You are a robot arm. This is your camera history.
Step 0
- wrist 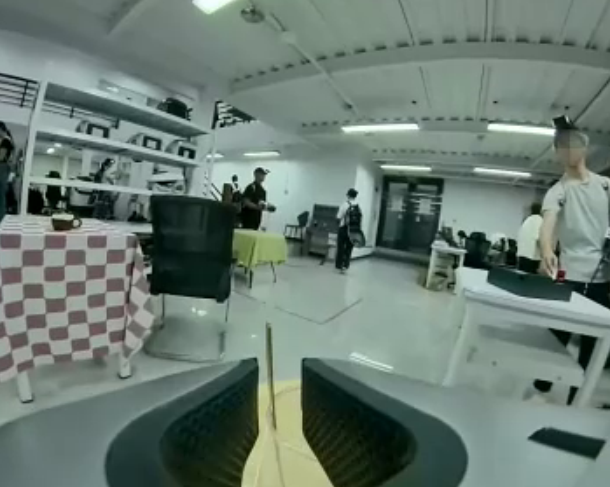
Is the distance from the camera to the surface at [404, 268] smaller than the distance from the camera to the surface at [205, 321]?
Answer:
nope
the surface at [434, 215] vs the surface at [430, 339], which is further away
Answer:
the surface at [434, 215]
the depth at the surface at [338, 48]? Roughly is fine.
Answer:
267 cm
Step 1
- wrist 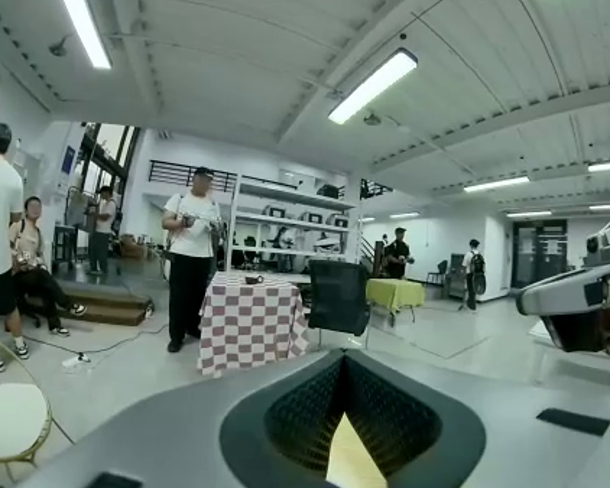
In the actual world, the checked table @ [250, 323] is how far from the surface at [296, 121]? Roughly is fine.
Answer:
260 cm
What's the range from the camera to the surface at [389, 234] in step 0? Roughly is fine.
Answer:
639 cm
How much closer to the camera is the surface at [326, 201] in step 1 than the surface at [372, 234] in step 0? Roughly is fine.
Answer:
299 cm
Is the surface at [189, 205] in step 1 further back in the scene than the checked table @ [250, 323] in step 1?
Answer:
yep
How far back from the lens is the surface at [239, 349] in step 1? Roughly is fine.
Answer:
146 cm
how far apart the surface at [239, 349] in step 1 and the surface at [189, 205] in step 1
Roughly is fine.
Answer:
141 cm
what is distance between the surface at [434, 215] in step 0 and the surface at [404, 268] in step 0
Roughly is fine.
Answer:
163 cm
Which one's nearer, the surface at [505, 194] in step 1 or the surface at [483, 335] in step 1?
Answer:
the surface at [483, 335] in step 1
